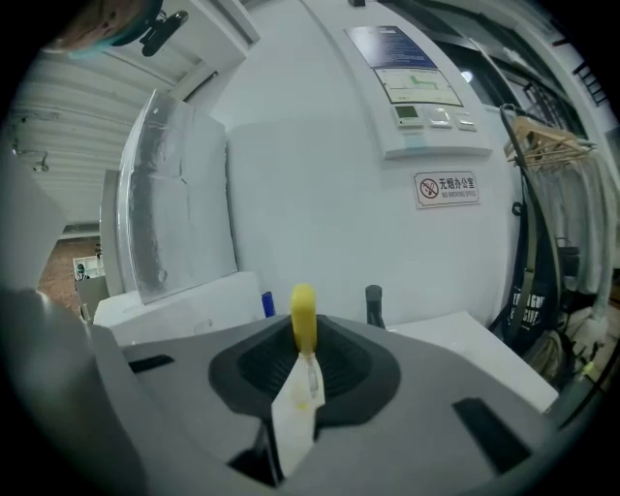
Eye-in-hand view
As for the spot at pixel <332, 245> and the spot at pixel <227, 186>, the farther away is the spot at pixel <227, 186>.
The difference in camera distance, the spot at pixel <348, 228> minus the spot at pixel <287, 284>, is -0.069 m.
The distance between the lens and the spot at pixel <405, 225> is 0.402 m.
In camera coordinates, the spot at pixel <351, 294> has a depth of 0.460 m.
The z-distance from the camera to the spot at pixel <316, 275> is 0.488 m.
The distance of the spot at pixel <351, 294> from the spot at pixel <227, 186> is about 0.660 m.
